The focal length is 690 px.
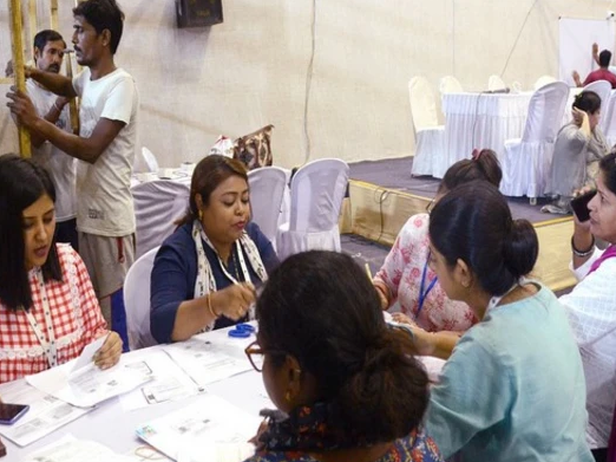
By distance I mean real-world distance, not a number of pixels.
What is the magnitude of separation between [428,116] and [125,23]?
9.95 ft

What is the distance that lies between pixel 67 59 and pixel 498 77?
5.97 metres

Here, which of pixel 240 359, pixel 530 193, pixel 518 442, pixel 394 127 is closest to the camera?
pixel 518 442

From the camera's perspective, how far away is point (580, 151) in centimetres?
520

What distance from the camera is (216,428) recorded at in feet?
4.88

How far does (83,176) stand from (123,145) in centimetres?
22

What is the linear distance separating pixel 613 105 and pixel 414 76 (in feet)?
7.58

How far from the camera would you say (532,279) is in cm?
153

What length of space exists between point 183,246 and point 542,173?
4.26 metres

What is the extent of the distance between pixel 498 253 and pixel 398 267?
0.95 meters

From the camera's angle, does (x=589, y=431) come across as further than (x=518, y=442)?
Yes

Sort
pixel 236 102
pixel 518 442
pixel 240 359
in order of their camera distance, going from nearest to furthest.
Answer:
pixel 518 442
pixel 240 359
pixel 236 102

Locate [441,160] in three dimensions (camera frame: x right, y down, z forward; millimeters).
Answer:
(1260, -666, 6495)

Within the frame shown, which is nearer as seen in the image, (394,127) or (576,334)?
(576,334)

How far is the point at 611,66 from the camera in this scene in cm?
1024

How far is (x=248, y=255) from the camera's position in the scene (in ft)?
7.44

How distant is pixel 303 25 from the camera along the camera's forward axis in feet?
23.2

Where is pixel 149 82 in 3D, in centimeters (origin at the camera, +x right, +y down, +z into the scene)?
(-141, -132, 615)

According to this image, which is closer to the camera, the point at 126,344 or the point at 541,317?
the point at 541,317

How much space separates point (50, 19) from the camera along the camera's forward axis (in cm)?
420

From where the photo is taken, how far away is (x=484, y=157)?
2633 mm

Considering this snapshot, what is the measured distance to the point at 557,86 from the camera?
5612 mm

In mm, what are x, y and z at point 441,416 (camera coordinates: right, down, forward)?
(252, 348, 1308)
